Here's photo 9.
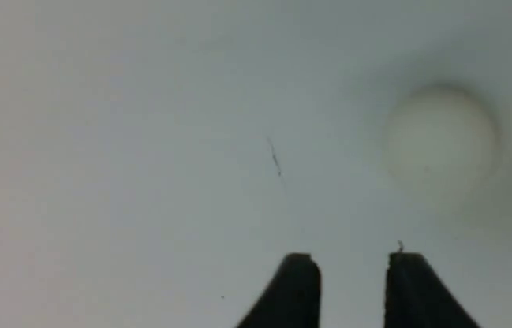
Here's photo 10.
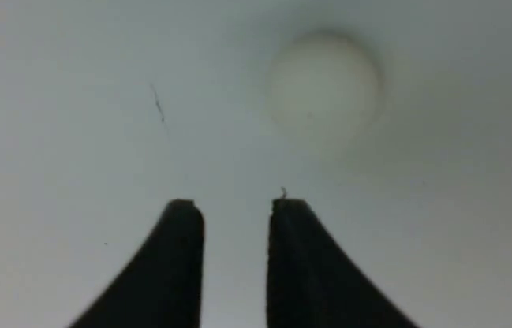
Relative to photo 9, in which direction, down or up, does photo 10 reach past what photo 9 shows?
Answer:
down
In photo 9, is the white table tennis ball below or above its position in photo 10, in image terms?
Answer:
below
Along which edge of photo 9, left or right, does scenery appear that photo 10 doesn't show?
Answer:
left
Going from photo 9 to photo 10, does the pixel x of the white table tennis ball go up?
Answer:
no
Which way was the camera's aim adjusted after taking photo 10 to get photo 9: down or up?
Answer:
up
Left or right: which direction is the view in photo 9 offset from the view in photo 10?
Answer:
left
